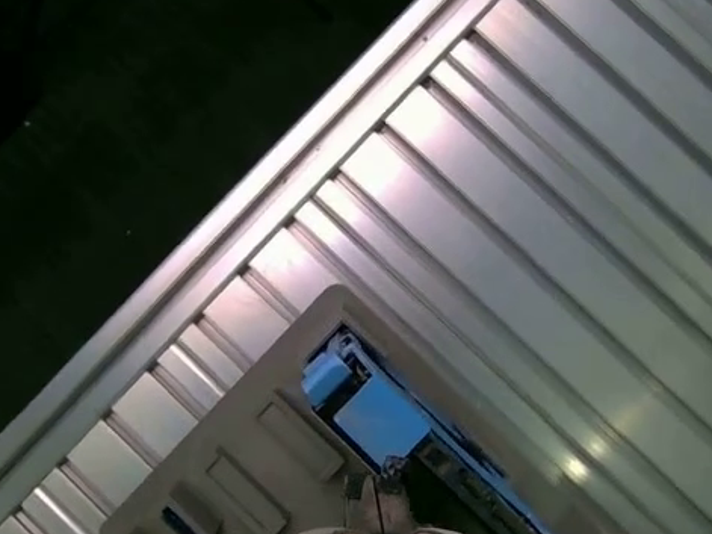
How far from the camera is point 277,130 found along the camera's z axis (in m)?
1.16

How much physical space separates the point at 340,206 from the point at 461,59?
0.381 ft

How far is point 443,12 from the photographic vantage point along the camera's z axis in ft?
1.20

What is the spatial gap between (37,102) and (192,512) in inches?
43.39

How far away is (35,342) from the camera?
3.776ft

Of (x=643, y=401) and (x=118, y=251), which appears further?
(x=118, y=251)

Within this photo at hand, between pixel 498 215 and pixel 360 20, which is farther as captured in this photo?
pixel 360 20

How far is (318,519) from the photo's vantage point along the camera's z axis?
0.34 metres

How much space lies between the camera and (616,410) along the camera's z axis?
14.18 inches

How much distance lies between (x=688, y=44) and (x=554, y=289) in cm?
17.1

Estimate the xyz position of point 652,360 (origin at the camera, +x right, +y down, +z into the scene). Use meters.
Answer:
(0.176, 0.056, 0.361)

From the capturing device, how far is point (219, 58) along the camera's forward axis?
1168 millimetres

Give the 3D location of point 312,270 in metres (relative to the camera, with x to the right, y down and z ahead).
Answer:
(-0.026, 0.002, 0.359)

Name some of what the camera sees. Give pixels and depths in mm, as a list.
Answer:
- holder (233, 472): 339 mm

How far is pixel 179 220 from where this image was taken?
1.16 meters

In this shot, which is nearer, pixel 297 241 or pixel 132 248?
pixel 297 241

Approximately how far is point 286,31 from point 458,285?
0.96 metres

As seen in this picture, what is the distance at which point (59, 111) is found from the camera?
116.4 cm
